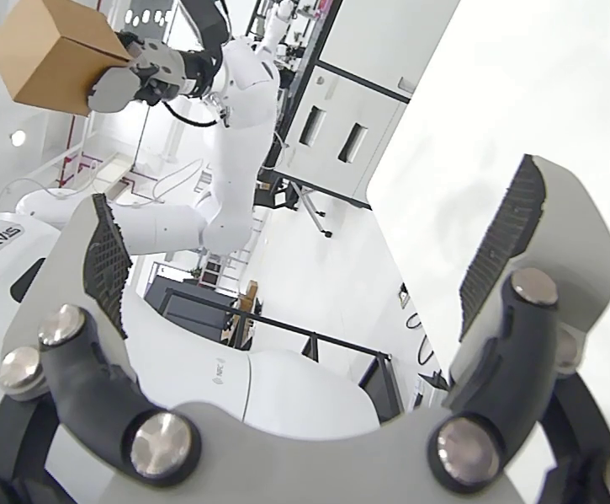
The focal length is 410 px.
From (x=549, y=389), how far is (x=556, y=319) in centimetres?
1.3

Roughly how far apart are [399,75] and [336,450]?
1.136 m

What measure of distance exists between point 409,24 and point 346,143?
376 millimetres

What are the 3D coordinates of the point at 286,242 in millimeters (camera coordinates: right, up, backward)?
(-271, 119, -4850)

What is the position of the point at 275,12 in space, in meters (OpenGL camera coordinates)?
(-0.196, 1.339, -2.084)

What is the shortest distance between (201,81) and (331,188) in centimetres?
80.7

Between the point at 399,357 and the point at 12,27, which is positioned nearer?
the point at 12,27

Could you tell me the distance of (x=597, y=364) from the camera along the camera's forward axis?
1.043 ft

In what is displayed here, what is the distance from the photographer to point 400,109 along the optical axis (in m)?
1.102

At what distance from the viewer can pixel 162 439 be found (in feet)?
0.208

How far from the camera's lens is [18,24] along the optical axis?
1.090 ft

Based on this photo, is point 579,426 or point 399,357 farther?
point 399,357

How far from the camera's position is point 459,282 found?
1.705ft

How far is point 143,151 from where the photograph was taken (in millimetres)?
6251

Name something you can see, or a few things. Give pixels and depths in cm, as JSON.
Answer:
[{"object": "carton", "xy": [51, 49], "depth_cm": 32.3}]

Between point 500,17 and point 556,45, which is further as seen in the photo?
point 500,17

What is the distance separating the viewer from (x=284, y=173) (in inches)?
48.70

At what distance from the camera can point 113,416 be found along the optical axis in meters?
0.070
